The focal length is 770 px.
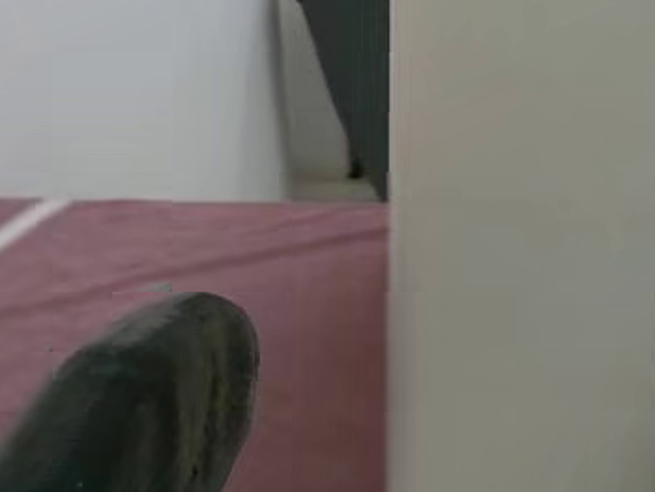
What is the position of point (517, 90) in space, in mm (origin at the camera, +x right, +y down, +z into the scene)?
(18, -15, 72)

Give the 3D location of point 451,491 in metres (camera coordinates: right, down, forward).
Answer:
(0.015, 0.028, 0.088)

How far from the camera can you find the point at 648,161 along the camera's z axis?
0.240 feet

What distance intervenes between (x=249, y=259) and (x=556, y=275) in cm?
53.8

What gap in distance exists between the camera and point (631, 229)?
75 mm

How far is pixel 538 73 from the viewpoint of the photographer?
0.072m

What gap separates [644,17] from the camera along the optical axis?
6.9cm

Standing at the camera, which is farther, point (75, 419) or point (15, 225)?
point (15, 225)

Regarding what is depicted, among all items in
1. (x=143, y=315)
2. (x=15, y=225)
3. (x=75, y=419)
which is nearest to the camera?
(x=75, y=419)

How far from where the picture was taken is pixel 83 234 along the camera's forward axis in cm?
68.1

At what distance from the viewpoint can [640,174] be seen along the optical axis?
73 millimetres

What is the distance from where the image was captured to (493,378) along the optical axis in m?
0.082

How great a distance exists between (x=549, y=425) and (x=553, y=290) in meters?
0.016

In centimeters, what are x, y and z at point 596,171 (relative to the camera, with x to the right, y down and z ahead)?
(2.7, -0.8, 7.4)

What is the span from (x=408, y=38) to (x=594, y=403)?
43 mm

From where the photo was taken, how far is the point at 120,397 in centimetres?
7.1

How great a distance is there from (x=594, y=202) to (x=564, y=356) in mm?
17

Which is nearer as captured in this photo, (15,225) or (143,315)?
(143,315)

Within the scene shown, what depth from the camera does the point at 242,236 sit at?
2.145 ft

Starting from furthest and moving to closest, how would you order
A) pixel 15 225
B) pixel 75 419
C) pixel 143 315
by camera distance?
pixel 15 225, pixel 143 315, pixel 75 419
